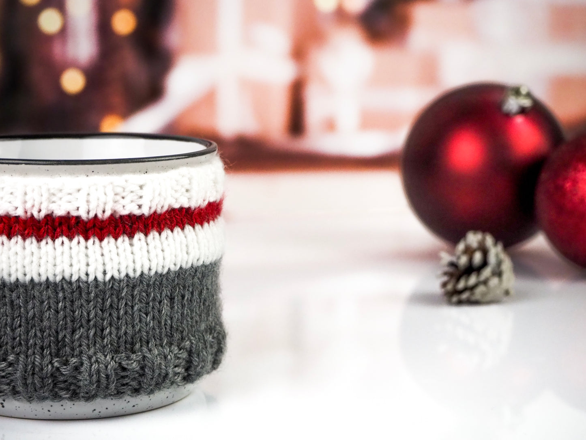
farther from viewpoint the spot at (235, 140) vs the pine cone: the spot at (235, 140)
distance camera to the spot at (56, 305): 0.352 m
the pine cone at pixel (477, 270) → the glossy red ornament at pixel (479, 162) length: 0.066 m
depth at the glossy red ornament at pixel (479, 162): 0.535 m
the spot at (2, 22) camera distance: 0.597 m
